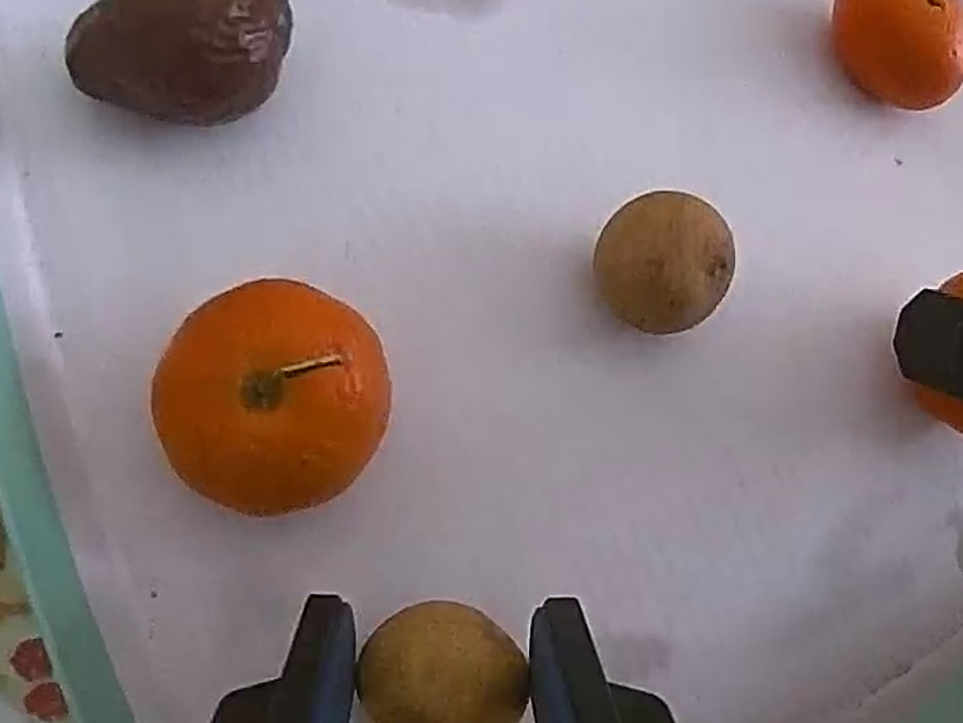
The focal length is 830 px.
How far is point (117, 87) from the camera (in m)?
0.138
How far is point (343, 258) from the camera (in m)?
0.153
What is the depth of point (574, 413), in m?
0.152
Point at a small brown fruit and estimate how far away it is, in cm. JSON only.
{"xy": [662, 257], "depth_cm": 13.8}
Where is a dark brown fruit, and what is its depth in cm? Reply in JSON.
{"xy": [187, 42], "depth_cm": 13.3}
